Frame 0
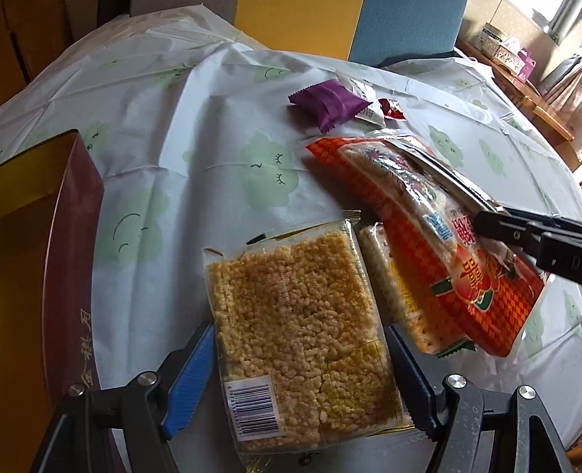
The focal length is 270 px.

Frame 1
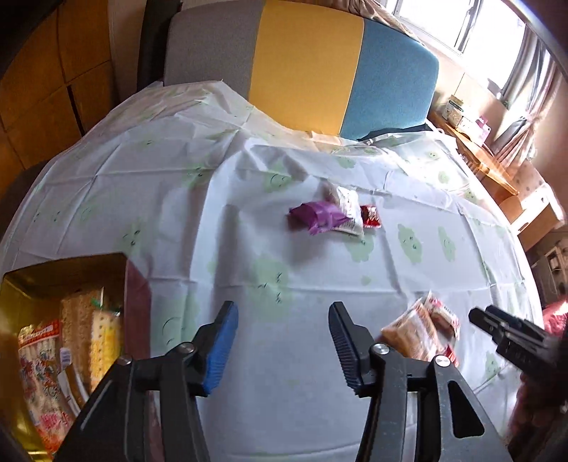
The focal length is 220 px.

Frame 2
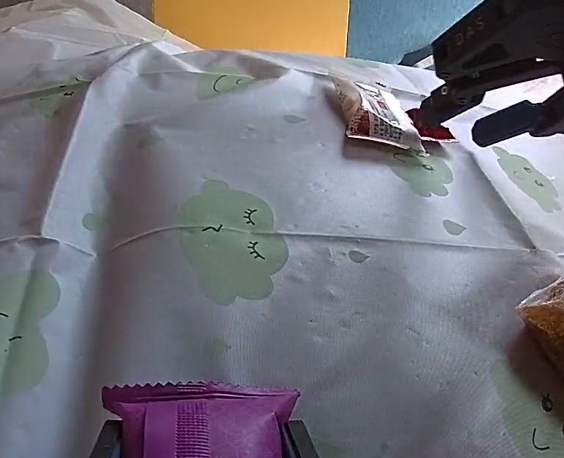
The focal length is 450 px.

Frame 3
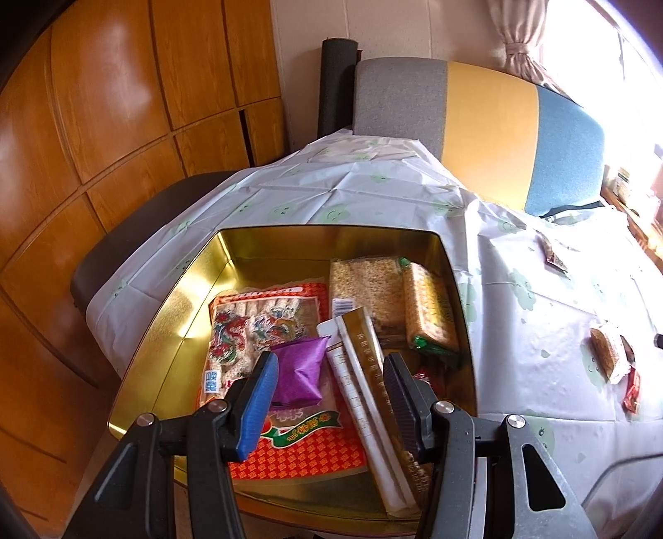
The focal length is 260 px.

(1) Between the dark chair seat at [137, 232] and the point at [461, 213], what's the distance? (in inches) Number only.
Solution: 27.2
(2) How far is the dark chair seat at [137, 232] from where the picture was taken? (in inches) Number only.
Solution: 18.8
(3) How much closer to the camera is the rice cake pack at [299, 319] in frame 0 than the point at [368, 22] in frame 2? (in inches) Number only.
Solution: 29.0
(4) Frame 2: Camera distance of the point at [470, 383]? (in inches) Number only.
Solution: 5.7
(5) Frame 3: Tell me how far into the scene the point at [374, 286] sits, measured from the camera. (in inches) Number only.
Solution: 9.7
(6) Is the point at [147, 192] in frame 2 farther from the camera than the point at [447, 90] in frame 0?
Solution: Nope.
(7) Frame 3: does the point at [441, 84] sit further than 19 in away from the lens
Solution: Yep.
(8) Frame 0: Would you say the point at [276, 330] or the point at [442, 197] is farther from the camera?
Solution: point at [442, 197]
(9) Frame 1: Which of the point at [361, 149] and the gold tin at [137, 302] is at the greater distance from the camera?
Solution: point at [361, 149]
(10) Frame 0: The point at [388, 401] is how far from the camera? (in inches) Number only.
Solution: 3.3
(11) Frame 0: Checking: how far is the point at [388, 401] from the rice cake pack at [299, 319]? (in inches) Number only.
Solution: 2.0
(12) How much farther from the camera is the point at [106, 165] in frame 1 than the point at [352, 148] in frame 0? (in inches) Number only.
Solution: 3.9
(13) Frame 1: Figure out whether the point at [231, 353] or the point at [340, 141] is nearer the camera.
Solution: point at [231, 353]
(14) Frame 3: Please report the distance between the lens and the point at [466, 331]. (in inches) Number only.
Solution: 6.7
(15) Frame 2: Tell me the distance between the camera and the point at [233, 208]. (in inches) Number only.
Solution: 7.7
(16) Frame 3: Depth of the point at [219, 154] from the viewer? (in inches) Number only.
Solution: 35.6
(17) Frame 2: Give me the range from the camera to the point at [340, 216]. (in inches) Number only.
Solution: 8.0
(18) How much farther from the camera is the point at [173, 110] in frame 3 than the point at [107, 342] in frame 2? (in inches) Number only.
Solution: 18.5
